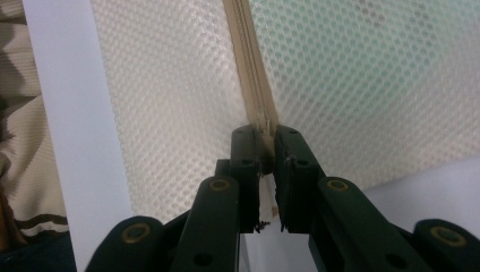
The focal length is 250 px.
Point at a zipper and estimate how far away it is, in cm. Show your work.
Location: (247, 56)
Opposite edges: (240, 82), (266, 76)
Span in the image = √((266 − 240)² + (82 − 76)²) = 27 px
Actual span ≈ 1.2 cm
Distance = focal length × actual span ÷ span in the image = 250 × 1.2 ÷ 27 = 11.1 cm
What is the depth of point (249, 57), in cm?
11.6
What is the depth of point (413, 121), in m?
0.131
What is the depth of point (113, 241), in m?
0.054
